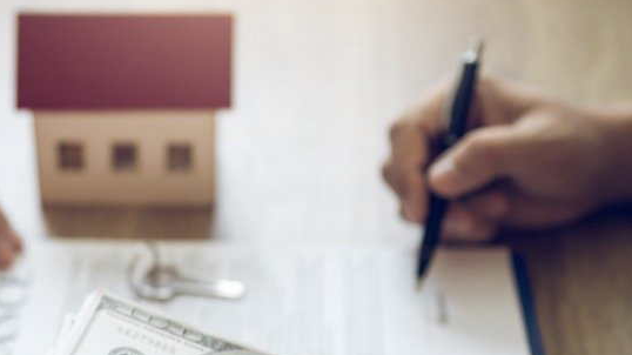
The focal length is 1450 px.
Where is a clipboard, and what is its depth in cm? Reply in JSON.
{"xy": [217, 259], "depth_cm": 70.6}
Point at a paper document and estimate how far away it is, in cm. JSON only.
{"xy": [283, 321], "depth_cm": 67.1}
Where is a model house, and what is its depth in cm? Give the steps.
Position in the image: (125, 105)
Edges: (17, 79), (214, 126)
Apparent size = sqrt((214 - 17)^2 + (126 - 79)^2) = 203 px
Real size: about 9.8 cm
Distance from the camera = focal length * real size / apparent size = 1450 * 9.8 / 203 = 70.0 cm
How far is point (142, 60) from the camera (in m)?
0.697
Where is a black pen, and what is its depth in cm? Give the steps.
Position in the image: (444, 145)
Edges: (418, 283), (477, 39)
Apparent size = sqrt((477 - 418)^2 + (283 - 39)^2) = 251 px
Real size: about 11.9 cm
Distance from the camera = focal length * real size / apparent size = 1450 * 11.9 / 251 = 68.7 cm
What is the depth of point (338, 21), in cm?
85.1
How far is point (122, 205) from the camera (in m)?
0.742
